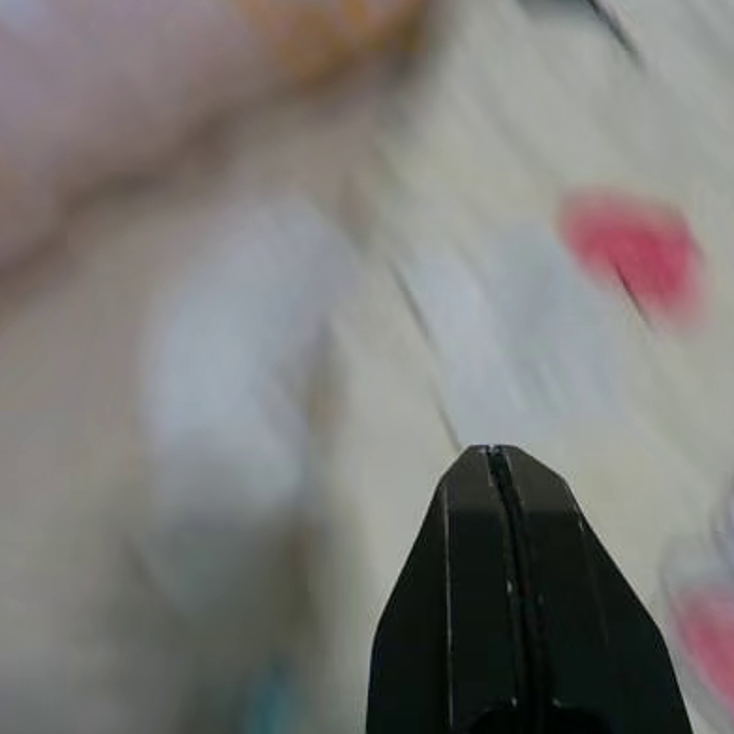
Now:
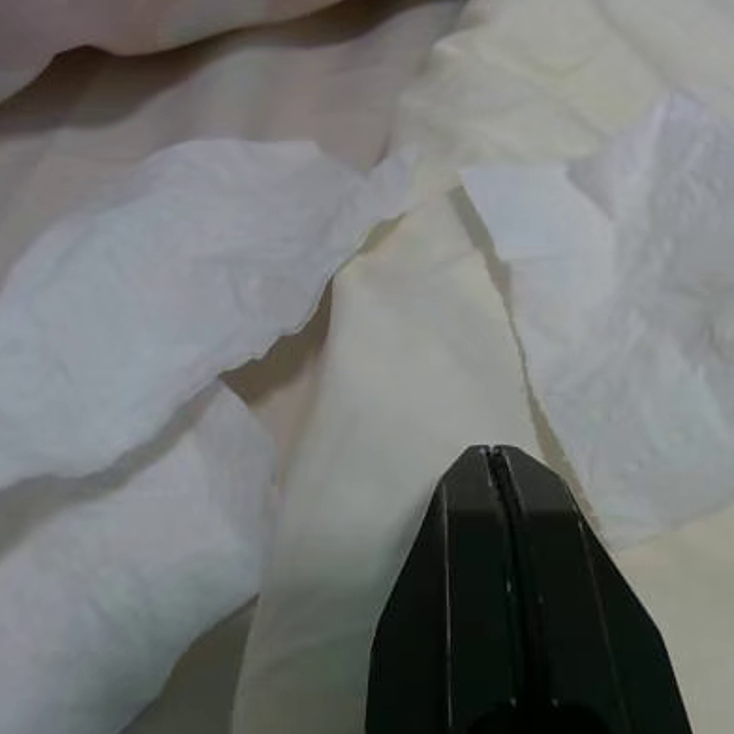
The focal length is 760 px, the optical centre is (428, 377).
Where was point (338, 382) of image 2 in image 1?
[335, 386]
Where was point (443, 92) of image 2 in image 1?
[390, 185]
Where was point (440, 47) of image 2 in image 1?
[388, 144]
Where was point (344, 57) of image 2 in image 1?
[325, 118]
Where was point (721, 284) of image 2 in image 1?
[528, 331]
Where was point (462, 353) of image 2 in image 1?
[396, 369]
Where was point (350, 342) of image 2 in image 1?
[340, 363]
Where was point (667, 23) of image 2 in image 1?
[538, 114]
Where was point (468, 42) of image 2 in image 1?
[406, 143]
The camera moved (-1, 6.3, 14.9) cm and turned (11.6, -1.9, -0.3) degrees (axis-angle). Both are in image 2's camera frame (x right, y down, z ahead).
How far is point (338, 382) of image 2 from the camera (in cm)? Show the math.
Match in image 1: (335, 386)
Lens distortion: small
Corrected for the turn = (335, 386) rotated by (-11.6, 1.9, 0.3) degrees = (358, 542)
Parallax in y = 542 − 382 = 160 px
Pixels from centre = 542 − 377 = 165 px
Depth = (focal length × move down − pixels from centre × move ahead) / parallax = (760 × 6.3 − 165 × 14.9) / 160 = (4788 − 2458.5) / 160 = 2329.5 / 160 = 14.6 cm
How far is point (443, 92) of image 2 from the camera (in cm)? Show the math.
Match in image 1: (390, 185)
Lens distortion: small
Corrected for the turn = (390, 185) rotated by (-11.6, 1.9, 0.3) degrees = (417, 343)
Parallax in y = 343 − 92 = 251 px
Pixels from centre = 343 − 377 = -34 px
Depth = (focal length × move down − pixels from centre × move ahead) / parallax = (760 × 6.3 − (-34) × 14.9) / 251 = (4788 − (-506.6)) / 251 = 5294.6 / 251 = 21.1 cm
